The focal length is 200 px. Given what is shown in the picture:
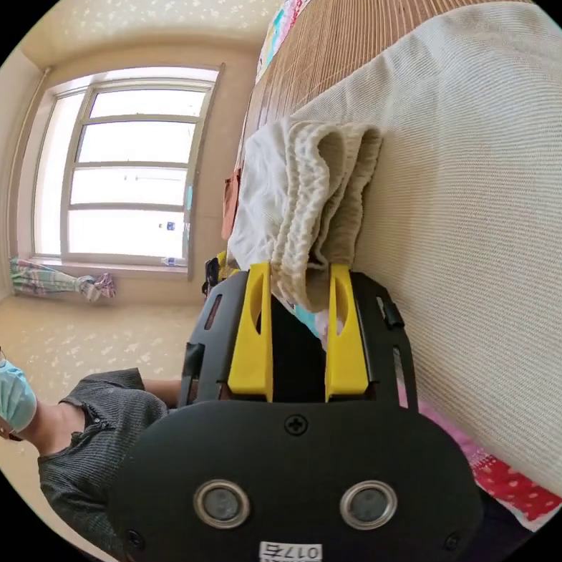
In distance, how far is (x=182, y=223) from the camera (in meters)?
1.851

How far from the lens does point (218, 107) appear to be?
4.667 feet

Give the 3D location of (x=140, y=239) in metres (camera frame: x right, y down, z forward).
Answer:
(-1.468, -0.410, 1.789)

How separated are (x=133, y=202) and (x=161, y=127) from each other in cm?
83.0

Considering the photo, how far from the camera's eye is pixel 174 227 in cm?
183.9

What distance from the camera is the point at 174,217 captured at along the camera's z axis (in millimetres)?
1822

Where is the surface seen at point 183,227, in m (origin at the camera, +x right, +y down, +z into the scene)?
(-0.980, -0.523, 1.844)

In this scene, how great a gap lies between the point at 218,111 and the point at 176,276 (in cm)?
165.5

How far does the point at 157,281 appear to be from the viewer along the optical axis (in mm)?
1819

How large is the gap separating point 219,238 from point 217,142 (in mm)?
918

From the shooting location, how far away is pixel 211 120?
4.792ft

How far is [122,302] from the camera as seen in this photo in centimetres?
172.0

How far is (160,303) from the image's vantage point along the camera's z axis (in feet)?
6.183

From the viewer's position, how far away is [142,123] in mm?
1405

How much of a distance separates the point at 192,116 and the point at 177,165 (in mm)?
567

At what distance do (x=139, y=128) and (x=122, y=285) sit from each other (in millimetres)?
1623

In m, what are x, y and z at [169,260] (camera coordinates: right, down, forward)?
(-1.143, -0.200, 1.880)

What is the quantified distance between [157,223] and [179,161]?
2.187 feet
